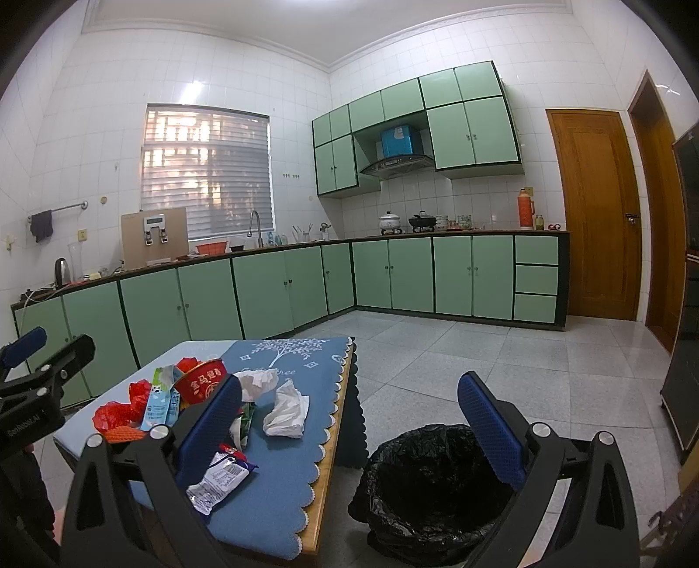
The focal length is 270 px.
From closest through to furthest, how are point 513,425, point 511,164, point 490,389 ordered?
point 513,425
point 490,389
point 511,164

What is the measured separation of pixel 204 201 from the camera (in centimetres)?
215.2

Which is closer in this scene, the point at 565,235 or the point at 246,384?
the point at 246,384

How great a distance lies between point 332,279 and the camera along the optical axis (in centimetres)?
272.7

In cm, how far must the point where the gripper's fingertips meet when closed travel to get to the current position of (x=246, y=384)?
28.8

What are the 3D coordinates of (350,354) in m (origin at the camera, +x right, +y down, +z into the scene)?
(0.002, 0.140, 0.656)

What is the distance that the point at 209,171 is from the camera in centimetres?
213.8

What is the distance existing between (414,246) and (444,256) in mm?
305

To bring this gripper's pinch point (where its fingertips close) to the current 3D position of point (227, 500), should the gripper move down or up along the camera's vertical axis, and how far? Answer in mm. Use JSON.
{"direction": "down", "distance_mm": 194}

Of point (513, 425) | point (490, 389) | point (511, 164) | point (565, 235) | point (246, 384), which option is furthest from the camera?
point (511, 164)

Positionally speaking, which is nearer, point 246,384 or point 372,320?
point 246,384

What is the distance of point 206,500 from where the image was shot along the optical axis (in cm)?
20.2

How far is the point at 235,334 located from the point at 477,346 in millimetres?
1808

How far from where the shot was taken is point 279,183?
2.774 m

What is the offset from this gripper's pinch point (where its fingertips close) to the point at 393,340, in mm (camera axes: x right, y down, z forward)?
(337, 296, 1929)

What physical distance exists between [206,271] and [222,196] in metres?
0.992

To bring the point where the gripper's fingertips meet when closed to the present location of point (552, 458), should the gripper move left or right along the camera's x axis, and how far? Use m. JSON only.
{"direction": "right", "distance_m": 0.061}

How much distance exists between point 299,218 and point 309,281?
38.27 inches

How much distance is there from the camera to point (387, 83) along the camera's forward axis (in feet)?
8.611

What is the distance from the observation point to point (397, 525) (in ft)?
1.099

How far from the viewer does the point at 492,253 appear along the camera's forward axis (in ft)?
6.420

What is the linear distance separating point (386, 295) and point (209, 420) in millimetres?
2685

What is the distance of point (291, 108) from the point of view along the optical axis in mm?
2739

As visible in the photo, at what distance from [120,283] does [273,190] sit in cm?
193.8

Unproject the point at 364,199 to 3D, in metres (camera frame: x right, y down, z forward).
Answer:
(0.188, -1.260, 3.300)

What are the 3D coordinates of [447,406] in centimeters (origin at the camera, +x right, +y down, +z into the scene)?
(45.9, 51.3, 113.2)
